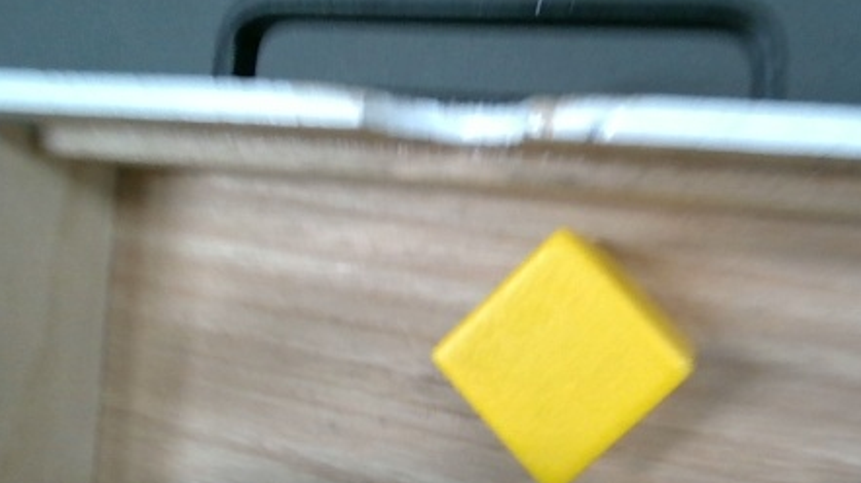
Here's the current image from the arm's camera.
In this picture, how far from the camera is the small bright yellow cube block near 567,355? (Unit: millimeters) 189 millimeters.
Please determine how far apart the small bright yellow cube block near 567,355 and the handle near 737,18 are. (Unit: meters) roughly 0.100 meters
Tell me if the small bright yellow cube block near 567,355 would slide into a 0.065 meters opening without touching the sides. Yes.
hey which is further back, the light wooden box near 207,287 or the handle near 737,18 The light wooden box.
